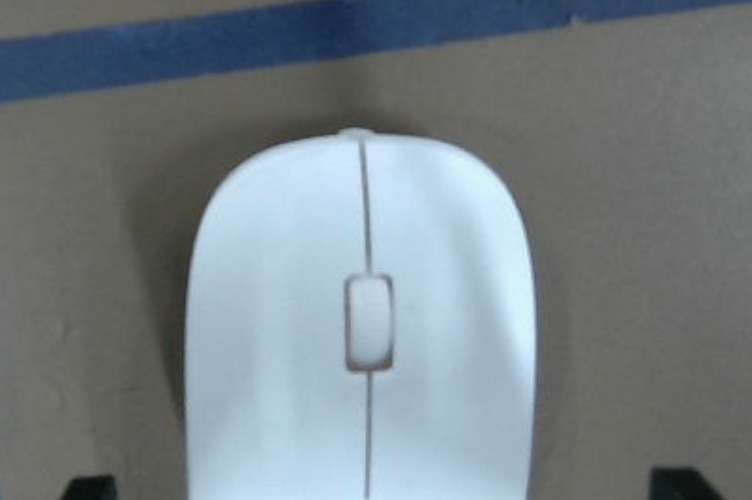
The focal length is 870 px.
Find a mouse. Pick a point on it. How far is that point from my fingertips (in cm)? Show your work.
Where the fingertips would meet: pixel (377, 491), depth: about 16.0 cm
Mouse: pixel (360, 308), depth: about 13.6 cm
Forward = object depth - fingertip depth = 13.6 - 16.0 = -2.4 cm
Right of the fingertips: about -0.4 cm
Down from the fingertips: about -3.7 cm
Distance = sqrt(forward^2 + right^2 + down^2) = sqrt((-2.4)^2 + (-0.4)^2 + (-3.7)^2) = 4.4 cm
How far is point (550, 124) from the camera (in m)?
0.152
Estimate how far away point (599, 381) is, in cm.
17.1
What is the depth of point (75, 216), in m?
0.147
